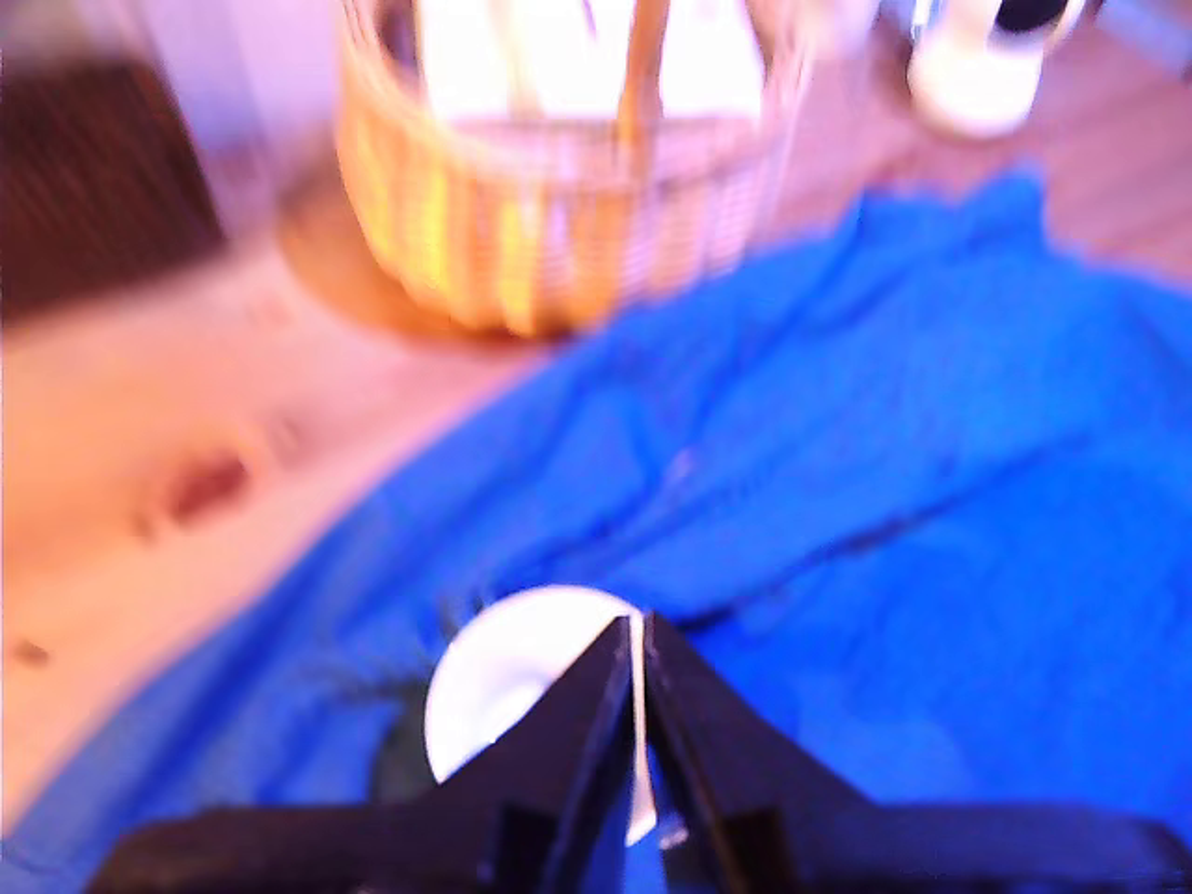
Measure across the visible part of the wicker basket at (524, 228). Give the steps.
Real span: about 21.0 cm
Edges: (341, 167), (785, 167)
Span in pixels = 785 - 341 = 444 px
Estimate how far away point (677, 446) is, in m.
0.39
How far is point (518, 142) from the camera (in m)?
0.33
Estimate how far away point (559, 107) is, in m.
0.35
